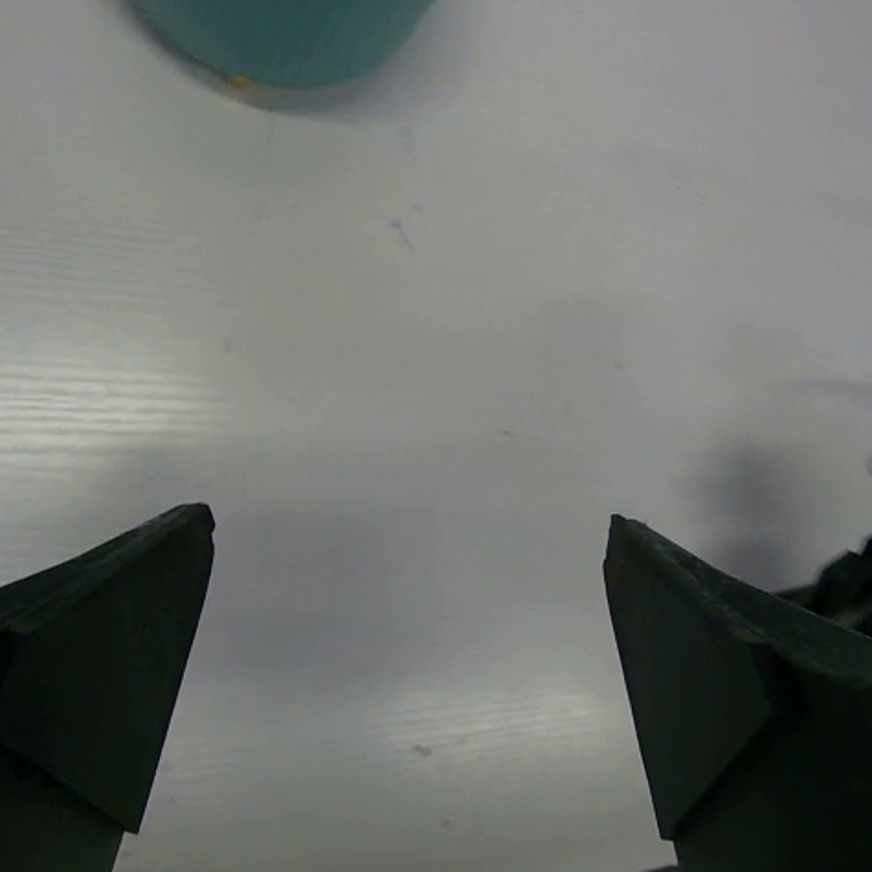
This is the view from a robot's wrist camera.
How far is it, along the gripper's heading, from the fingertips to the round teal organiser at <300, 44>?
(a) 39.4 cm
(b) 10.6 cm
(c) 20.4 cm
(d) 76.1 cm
(c)
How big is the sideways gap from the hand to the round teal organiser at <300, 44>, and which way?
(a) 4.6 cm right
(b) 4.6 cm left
(b)
